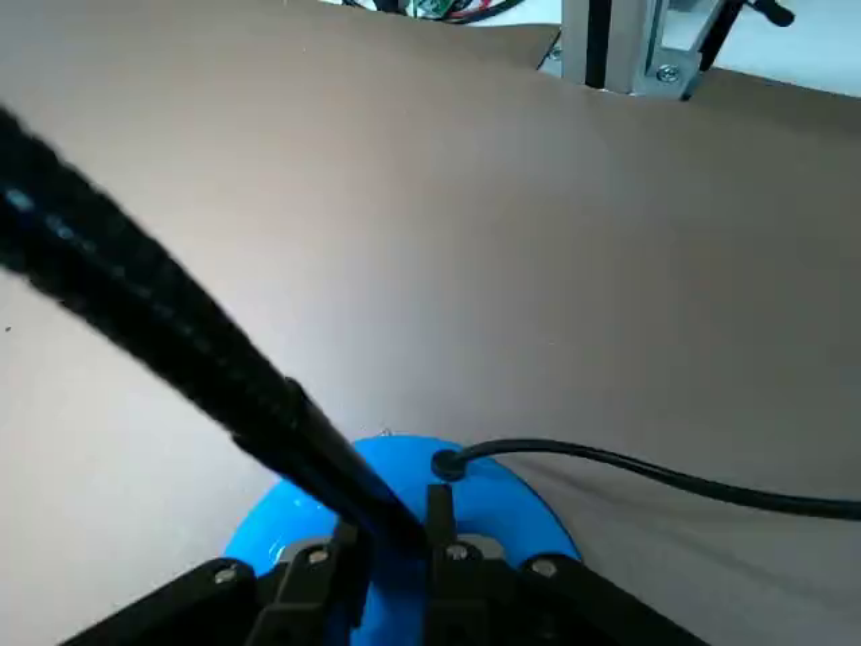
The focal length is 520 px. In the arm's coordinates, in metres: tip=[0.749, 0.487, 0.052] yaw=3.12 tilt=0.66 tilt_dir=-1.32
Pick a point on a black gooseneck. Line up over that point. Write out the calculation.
Black gooseneck: at (303, 439)
Where the gripper would land: (403, 507)
Offset right in the picture ≈ 0.010 m (measured parallel to the ground, though from here the point appears left of the landing spot)
Offset up in the picture ≈ -0.008 m (measured parallel to the ground, though from here the point appears above the landing spot)
Picture right, in the arm's axes = (cos(yaw), sin(yaw)) = (cos(3.12), sin(3.12)) = (-1.000, 0.022)
Picture up, in the arm's axes = (-sin(yaw), cos(yaw)) = (-0.022, -1.000)
Move = offset right * picture right + offset up * picture up = 0.010 * (-1.000, 0.022) + (-0.008) * (-0.022, -1.000) = (-0.010, 0.008) m
Goal = tip + move = (0.749, 0.487) + (-0.010, 0.008) = (0.739, 0.495) m
Distance to move = sqrt((-0.010)^2 + 0.008^2) = 0.013 m
Lined up already (within 0.02 m)? 0.013 < 0.02, so yes
